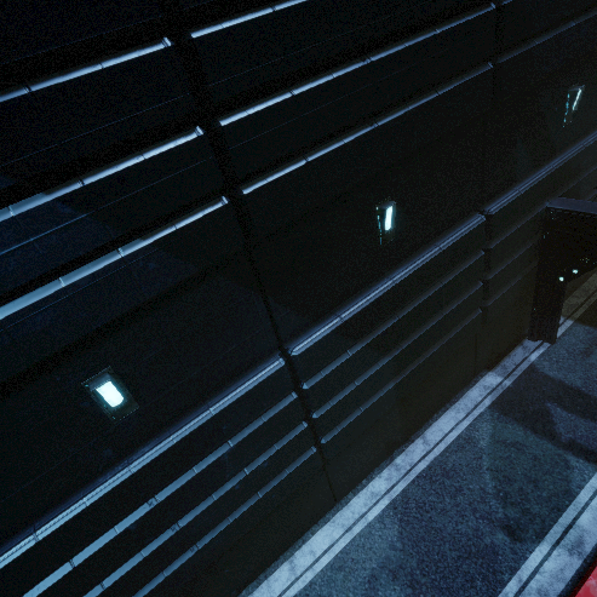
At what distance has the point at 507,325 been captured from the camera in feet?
42.7

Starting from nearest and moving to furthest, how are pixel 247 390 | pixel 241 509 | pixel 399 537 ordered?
pixel 247 390 → pixel 241 509 → pixel 399 537

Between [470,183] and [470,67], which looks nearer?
[470,67]

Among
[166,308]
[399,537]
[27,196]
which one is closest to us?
[27,196]

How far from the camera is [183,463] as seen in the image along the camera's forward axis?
21.2 ft

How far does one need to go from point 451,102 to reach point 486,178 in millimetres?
2609

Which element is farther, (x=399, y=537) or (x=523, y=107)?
(x=399, y=537)

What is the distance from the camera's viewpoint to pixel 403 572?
917 centimetres

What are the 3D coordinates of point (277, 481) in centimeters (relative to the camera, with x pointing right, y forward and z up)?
(-47, 830, -393)

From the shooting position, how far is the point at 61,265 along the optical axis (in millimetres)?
4269

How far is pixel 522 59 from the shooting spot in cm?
806

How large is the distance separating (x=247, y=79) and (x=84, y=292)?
3.32 metres

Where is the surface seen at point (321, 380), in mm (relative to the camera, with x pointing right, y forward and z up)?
(438, 7913, -1671)

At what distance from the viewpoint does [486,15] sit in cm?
698

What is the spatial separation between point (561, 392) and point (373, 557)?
7274 mm

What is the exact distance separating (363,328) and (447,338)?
3.51 m

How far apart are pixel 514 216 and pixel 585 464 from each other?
6489mm

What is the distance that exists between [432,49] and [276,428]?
7.20 meters

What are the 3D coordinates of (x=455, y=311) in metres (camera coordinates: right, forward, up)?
(3.97, 10.19, -0.34)

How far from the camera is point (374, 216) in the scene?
7.43m

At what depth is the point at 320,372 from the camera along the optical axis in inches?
312

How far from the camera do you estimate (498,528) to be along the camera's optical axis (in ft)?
31.2

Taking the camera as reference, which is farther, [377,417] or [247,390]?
[377,417]
